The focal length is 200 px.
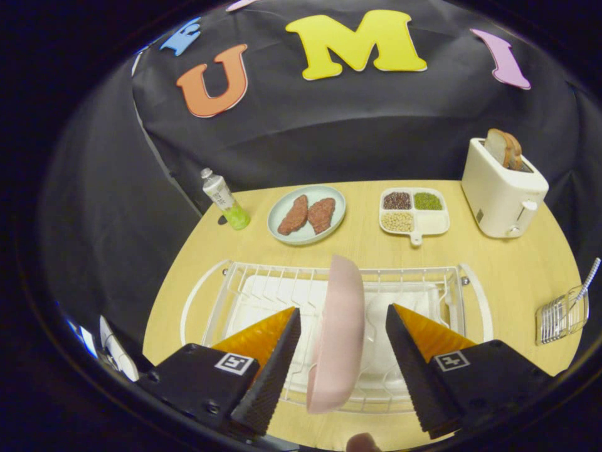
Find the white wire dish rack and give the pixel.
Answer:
[249,282]

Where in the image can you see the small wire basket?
[562, 314]

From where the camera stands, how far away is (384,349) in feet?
0.766

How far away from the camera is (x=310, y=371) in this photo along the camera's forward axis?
23.8cm

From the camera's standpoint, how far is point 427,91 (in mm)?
336

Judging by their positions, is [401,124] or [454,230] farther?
[401,124]

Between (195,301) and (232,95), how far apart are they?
0.682 metres

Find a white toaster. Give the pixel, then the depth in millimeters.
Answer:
[502, 188], 211 millimeters

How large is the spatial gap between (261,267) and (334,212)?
0.766 feet

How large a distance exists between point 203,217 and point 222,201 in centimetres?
29.2

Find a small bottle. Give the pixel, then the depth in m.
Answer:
(223,198), 0.499 m

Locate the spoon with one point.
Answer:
(588, 279)

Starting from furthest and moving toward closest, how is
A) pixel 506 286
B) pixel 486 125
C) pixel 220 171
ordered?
pixel 220 171
pixel 486 125
pixel 506 286

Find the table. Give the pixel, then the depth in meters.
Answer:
(500, 276), 0.230 meters

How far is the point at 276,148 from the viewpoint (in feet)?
2.044

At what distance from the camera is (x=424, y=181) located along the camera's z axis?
0.483 meters

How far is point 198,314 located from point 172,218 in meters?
0.648

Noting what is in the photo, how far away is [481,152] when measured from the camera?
0.261 meters

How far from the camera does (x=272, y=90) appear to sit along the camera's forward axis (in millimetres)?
452

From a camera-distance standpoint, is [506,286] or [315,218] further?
[315,218]

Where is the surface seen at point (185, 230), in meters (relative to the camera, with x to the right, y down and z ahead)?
(-0.602, 0.022, 0.911)

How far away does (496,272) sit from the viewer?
0.787 feet

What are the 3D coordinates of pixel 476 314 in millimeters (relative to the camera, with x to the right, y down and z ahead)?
(286, 176, 211)
